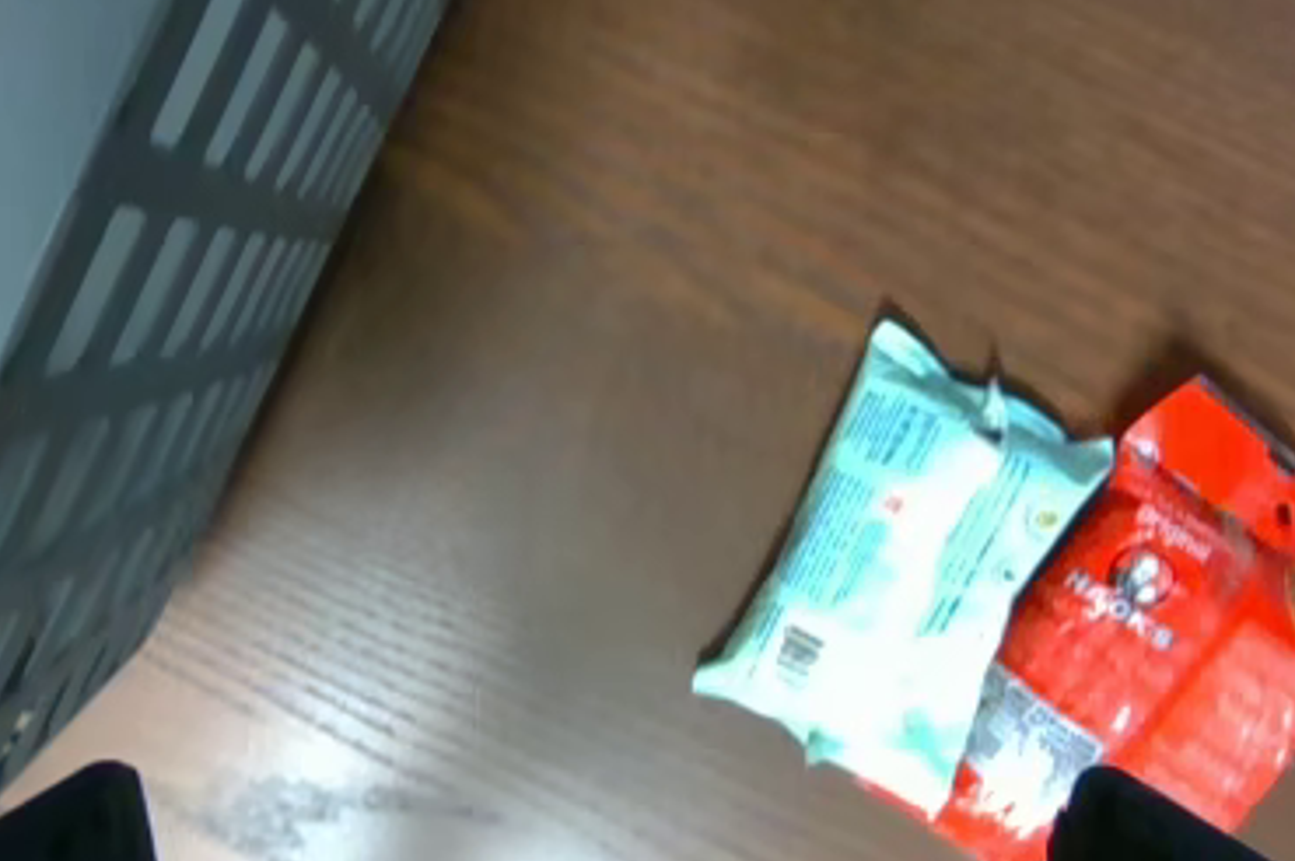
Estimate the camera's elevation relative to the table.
37.3 cm
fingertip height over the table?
28.1 cm
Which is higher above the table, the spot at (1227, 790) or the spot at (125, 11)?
The spot at (125, 11)
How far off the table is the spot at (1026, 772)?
3.1 cm
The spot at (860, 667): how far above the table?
2.7 cm
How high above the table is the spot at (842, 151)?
0.0 cm
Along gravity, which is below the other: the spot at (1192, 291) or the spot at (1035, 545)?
The spot at (1192, 291)
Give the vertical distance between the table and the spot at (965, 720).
2.8 cm
